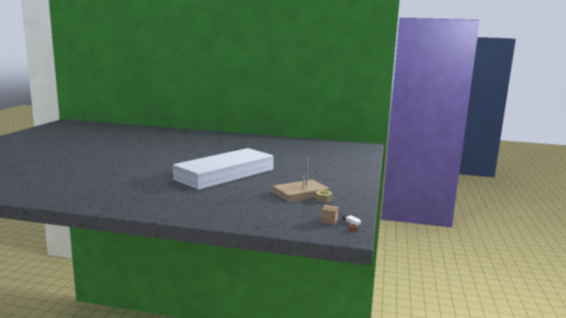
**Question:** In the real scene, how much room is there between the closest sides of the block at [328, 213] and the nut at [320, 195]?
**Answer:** 0.084 m

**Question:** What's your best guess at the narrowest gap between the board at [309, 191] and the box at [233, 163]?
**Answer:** 0.123 m

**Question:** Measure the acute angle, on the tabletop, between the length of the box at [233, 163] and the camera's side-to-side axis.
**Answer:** 47 deg

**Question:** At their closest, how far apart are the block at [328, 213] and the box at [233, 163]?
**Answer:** 0.296 m

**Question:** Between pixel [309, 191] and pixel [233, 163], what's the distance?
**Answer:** 0.215 m

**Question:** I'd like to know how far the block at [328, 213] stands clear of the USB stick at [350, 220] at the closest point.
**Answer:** 0.009 m

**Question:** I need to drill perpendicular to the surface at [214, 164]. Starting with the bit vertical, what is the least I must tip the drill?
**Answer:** 1 deg

